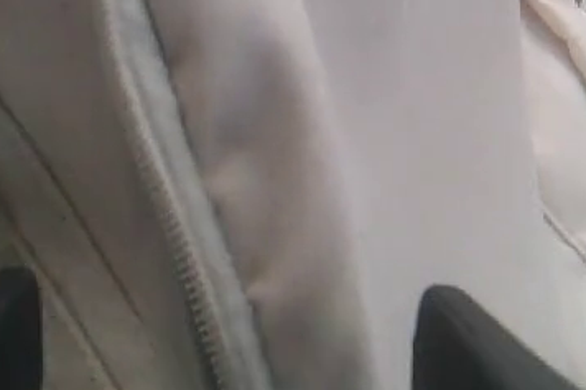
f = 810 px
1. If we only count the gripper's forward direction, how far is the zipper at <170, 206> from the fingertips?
It's 0.9 centimetres.
